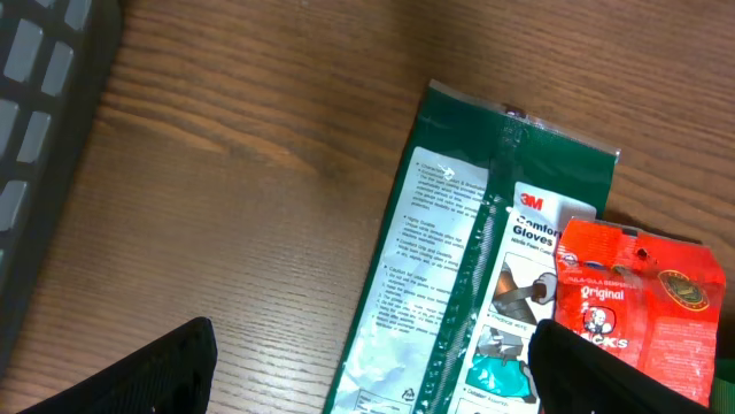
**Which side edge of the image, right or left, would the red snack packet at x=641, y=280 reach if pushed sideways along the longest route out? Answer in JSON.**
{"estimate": "left"}

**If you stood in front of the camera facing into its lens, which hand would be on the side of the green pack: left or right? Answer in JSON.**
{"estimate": "left"}

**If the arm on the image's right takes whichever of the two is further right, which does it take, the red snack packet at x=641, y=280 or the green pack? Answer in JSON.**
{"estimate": "the red snack packet"}

